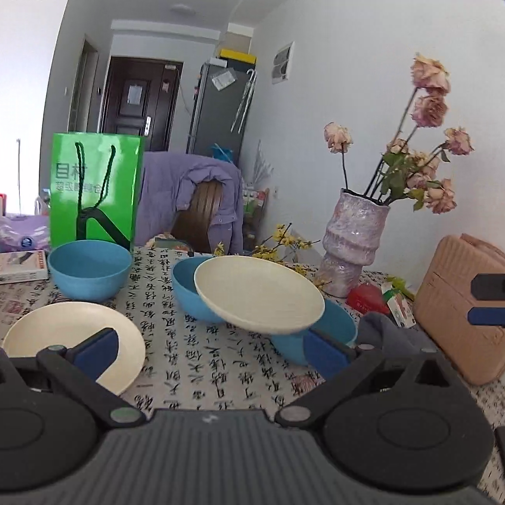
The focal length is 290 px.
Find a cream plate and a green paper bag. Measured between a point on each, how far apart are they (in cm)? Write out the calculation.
Cream plate: pixel (256, 295), depth: about 42.7 cm
Green paper bag: pixel (108, 171), depth: about 47.0 cm
Difference across the image: about 32.4 cm
Depth difference = 47.0 - 42.7 = 4.3 cm
Total distance = sqrt(difference across the image^2 + depth difference^2) = sqrt(32.4^2 + 4.3^2) = 32.7 cm
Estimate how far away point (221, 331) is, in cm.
45.5
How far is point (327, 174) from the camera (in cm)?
133.3
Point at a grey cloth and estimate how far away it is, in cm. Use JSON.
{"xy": [377, 330], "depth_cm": 45.1}
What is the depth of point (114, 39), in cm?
339.5
